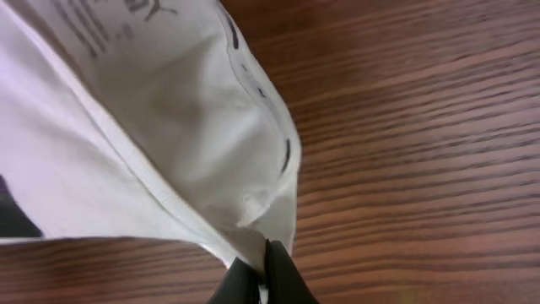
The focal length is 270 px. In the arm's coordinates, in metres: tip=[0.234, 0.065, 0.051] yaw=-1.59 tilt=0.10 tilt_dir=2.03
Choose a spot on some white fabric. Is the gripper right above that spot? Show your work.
White fabric: at (160, 127)
Spot straight below the gripper: (277, 164)
Offset right in the image: about -0.065 m
Offset up in the image: about 0.018 m
Image right, in the arm's axes = (cos(yaw), sin(yaw)) = (cos(-1.59), sin(-1.59)) = (-0.019, -1.000)
Image up, in the arm's axes = (-sin(yaw), cos(yaw)) = (1.000, -0.019)
Move = offset right * image right + offset up * image up = -0.065 * (-0.019, -1.000) + 0.018 * (1.000, -0.019) = (0.019, 0.065) m
New position = tip + move = (0.234, 0.065) + (0.019, 0.065) = (0.253, 0.130) m
Distance to move = sqrt(0.019^2 + 0.065^2) = 0.068 m
Lined up (within 0.02 m)? 0.068 >= 0.02, so no
